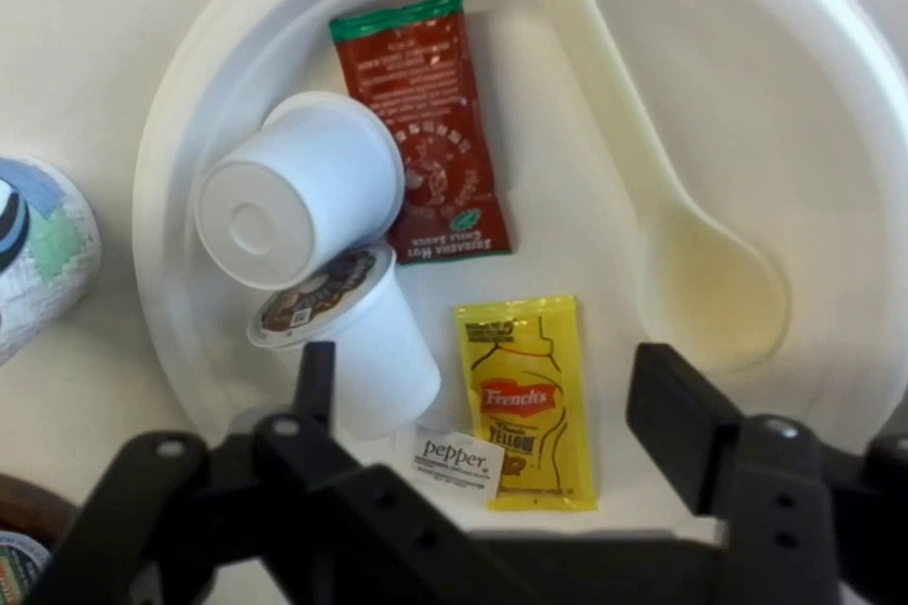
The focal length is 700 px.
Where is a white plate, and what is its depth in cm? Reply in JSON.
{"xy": [904, 175], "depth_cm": 16.7}
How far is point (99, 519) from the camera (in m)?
0.096
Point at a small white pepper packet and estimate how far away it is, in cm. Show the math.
Location: (454, 460)
Opposite edges: (411, 451), (499, 477)
Size in pixels = sqrt((499 - 411)^2 + (477 - 451)^2) = 92 px
Actual size ≈ 3.2 cm
Depth = focal length * actual size / size in pixels = 700 * 3.2 / 92 = 24.3 cm
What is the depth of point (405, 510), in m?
0.092
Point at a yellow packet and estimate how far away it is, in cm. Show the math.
Location: (534, 385)
Opposite edges: (469, 412), (584, 401)
Size in pixels = sqrt((584 - 469)^2 + (412 - 401)^2) = 116 px
Actual size ≈ 3.8 cm
Depth = focal length * actual size / size in pixels = 700 * 3.8 / 116 = 22.9 cm
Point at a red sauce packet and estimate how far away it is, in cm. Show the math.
Location: (430, 137)
Opposite edges: (395, 9), (445, 259)
Size in pixels = sqrt((445 - 395)^2 + (259 - 9)^2) = 255 px
Actual size ≈ 7.4 cm
Depth = focal length * actual size / size in pixels = 700 * 7.4 / 255 = 20.3 cm
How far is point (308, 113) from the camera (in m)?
0.197
